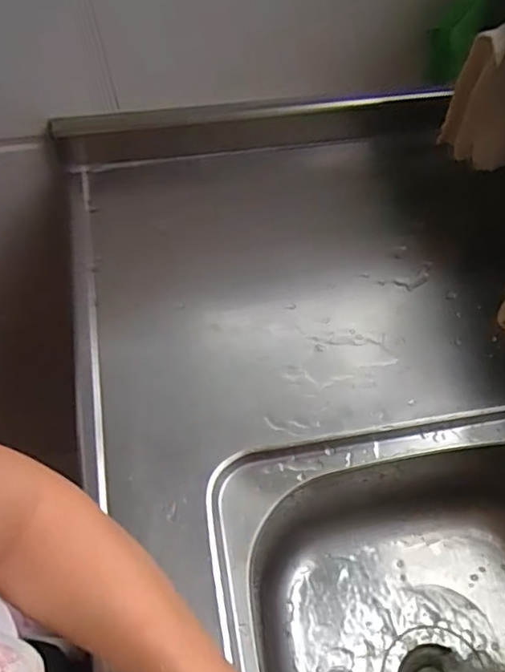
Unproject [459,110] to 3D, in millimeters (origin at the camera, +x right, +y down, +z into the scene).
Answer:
(214, -225, 605)

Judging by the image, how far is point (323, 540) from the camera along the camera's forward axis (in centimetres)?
65.5

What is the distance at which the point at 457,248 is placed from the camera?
0.767m

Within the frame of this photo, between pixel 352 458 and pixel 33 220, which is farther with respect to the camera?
pixel 33 220

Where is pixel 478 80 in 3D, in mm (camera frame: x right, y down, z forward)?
(220, -239, 570)

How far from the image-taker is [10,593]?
364 mm

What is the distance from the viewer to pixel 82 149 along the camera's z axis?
748mm

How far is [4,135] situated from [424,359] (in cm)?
56.2

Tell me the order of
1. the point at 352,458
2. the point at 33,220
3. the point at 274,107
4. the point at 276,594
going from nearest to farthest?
the point at 352,458 < the point at 276,594 < the point at 274,107 < the point at 33,220

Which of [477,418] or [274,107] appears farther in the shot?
[274,107]

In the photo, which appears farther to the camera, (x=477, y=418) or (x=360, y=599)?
(x=360, y=599)

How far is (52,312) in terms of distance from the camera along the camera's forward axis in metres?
0.986

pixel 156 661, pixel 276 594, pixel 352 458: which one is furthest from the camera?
pixel 276 594

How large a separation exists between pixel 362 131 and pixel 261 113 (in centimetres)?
13.0

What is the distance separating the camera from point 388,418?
550 millimetres

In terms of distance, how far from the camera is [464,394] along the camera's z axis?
1.838 ft

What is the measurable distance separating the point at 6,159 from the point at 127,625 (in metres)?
0.607

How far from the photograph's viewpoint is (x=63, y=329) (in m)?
1.010

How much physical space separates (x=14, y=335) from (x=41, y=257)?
0.174 metres

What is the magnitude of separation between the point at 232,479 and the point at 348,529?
207 mm

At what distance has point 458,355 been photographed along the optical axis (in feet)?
1.917

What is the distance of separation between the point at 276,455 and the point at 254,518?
0.063m

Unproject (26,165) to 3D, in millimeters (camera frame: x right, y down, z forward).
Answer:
(-269, -200, 770)
